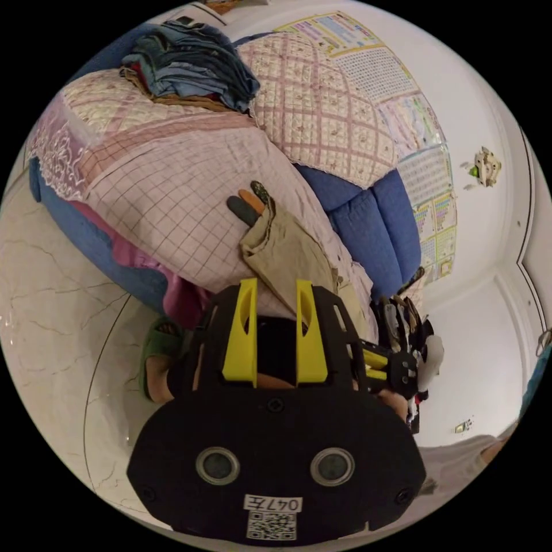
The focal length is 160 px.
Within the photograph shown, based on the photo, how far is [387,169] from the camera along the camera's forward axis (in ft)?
2.461

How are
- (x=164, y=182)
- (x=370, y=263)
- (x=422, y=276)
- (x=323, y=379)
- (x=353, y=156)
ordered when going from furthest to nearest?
(x=422, y=276), (x=370, y=263), (x=353, y=156), (x=164, y=182), (x=323, y=379)

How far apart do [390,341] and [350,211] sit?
3.143 ft

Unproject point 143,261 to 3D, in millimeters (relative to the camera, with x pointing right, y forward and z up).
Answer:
(-201, 188, 26)

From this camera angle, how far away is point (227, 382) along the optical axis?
0.196ft

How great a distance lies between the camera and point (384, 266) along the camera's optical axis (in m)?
1.175

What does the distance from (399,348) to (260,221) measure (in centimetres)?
122.0

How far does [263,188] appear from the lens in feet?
1.200

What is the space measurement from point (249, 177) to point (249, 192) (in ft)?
0.243

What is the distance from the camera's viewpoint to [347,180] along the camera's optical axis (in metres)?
0.776

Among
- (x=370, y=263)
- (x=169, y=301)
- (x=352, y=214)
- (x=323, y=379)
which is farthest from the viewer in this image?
(x=370, y=263)

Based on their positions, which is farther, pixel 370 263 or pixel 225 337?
pixel 370 263

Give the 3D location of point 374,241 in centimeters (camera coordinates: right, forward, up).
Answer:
(68.3, 102.3, 27.1)

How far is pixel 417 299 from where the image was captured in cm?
158.4

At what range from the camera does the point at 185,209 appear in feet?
0.634

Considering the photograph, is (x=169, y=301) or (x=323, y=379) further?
(x=169, y=301)

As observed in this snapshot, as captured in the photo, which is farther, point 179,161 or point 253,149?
point 253,149

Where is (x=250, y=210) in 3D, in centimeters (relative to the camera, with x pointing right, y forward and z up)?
(-5.7, 29.6, 13.6)

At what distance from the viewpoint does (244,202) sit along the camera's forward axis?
290 mm

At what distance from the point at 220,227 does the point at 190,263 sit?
75 mm

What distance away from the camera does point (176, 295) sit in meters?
0.229

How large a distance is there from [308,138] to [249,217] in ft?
2.279

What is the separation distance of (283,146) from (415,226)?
123.9 centimetres
